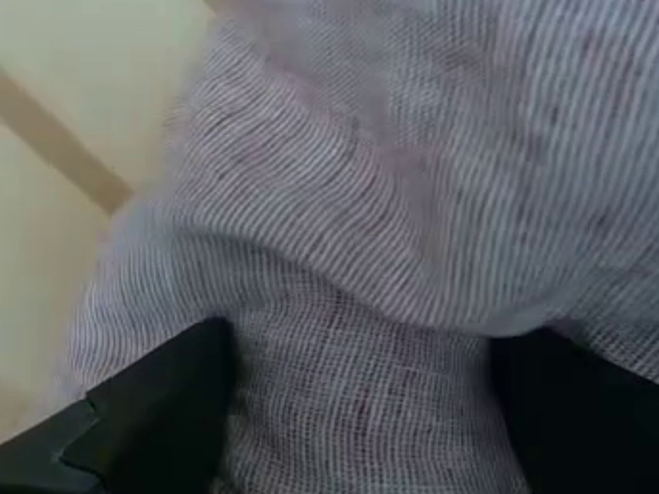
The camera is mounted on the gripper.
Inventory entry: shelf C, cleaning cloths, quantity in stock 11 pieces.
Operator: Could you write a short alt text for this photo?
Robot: A close-up of a rumpled greyish cloth with fine lines, with two dark gripper fingers at the bottom edge.
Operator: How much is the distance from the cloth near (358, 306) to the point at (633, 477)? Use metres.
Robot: 0.043m
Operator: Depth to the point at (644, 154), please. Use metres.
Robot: 0.075m
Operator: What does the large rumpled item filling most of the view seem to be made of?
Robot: It seems to be made of a thin woven fabric.
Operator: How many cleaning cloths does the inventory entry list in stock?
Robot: The entry lists 11 pieces in stock.
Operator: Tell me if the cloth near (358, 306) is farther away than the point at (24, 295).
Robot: no
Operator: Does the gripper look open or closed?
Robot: The gripper looks open, as its two dark fingers are apart with cloth visible between them.
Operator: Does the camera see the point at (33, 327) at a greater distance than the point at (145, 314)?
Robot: yes
